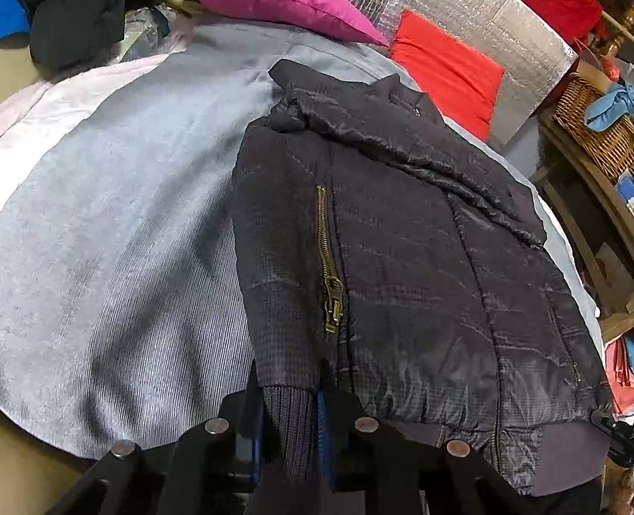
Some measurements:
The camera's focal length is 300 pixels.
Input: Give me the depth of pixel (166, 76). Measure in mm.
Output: About 356mm
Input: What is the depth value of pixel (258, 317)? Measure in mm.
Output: About 123mm
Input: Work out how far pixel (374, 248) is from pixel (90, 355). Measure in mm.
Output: About 206mm
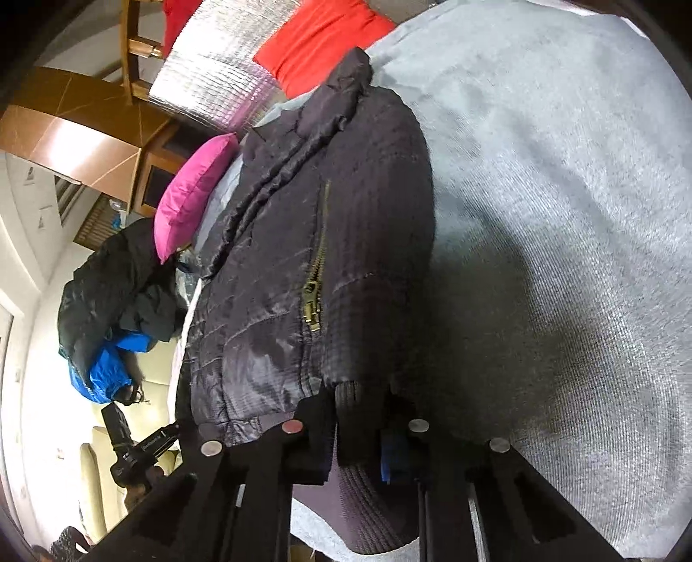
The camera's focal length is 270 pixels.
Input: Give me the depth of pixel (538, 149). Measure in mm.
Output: About 101mm
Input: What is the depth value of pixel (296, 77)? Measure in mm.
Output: About 561mm
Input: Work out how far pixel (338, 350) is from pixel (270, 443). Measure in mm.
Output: About 45mm
